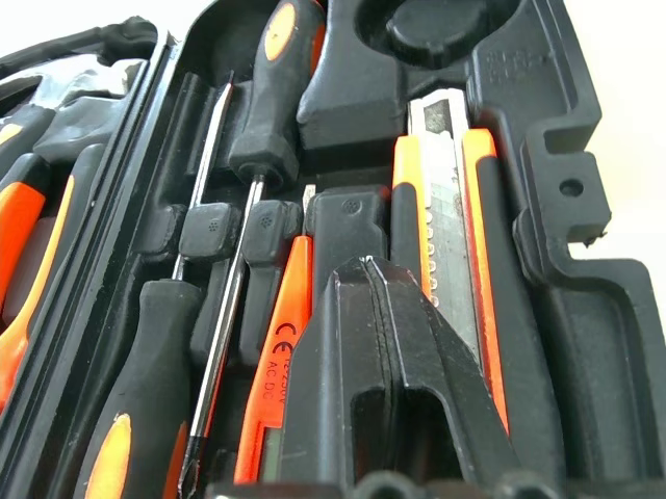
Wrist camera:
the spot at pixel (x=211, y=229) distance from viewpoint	5 inches
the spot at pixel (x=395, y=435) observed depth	2 inches
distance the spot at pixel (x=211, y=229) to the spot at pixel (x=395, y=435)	3 inches
